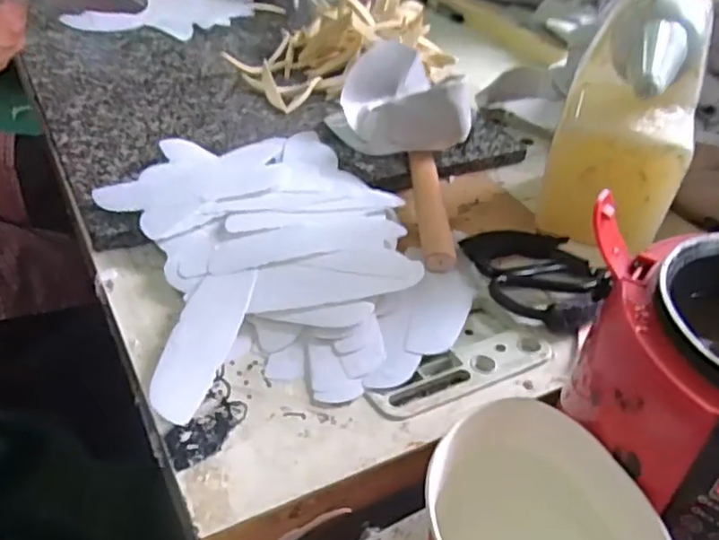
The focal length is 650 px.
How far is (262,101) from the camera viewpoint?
0.74 m

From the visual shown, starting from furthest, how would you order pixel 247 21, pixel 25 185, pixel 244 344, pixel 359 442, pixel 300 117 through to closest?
pixel 247 21
pixel 25 185
pixel 300 117
pixel 244 344
pixel 359 442

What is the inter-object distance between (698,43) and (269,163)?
375 mm

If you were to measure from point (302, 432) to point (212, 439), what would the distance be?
0.06 meters

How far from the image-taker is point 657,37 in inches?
19.66

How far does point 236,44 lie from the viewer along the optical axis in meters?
0.88

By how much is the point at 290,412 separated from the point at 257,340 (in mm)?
67

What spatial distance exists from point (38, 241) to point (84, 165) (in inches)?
10.48

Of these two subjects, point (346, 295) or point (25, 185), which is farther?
point (25, 185)

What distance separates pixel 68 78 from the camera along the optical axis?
74.5 cm

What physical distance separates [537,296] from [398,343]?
0.14m

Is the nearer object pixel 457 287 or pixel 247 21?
pixel 457 287

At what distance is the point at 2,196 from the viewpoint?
805 mm

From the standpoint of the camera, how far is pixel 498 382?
455mm

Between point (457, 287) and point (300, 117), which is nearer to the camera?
point (457, 287)

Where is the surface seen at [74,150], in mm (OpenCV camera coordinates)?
(-269, -113, 617)

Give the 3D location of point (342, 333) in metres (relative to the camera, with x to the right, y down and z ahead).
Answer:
(-0.012, 0.045, 0.462)

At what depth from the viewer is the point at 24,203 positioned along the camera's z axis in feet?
2.68

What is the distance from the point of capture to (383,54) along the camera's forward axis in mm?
654

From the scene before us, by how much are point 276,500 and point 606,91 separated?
443 mm

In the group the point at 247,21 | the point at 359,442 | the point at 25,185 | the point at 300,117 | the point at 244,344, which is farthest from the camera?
the point at 247,21

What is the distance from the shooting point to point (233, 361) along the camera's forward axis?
0.45 m

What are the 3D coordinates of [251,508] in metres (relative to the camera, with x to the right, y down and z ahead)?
(-0.060, 0.132, 0.362)
